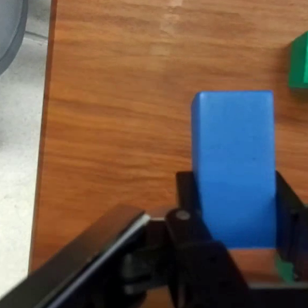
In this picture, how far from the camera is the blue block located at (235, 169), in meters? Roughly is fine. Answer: 0.15m.
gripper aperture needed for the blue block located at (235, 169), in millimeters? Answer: 32mm.
